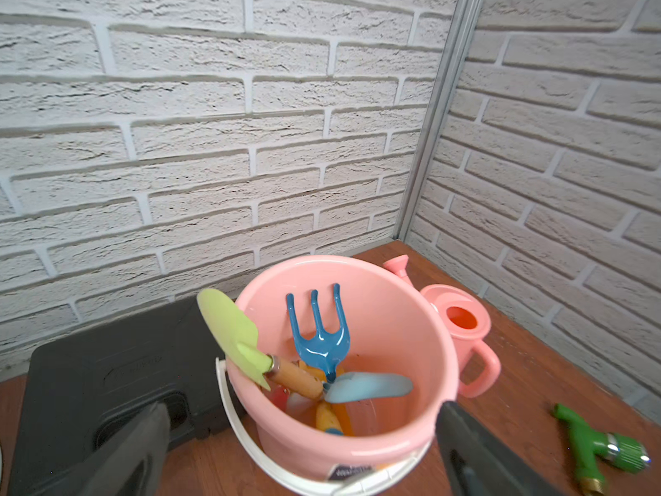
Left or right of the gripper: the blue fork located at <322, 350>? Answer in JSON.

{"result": "right"}

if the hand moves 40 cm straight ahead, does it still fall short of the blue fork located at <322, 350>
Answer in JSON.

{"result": false}

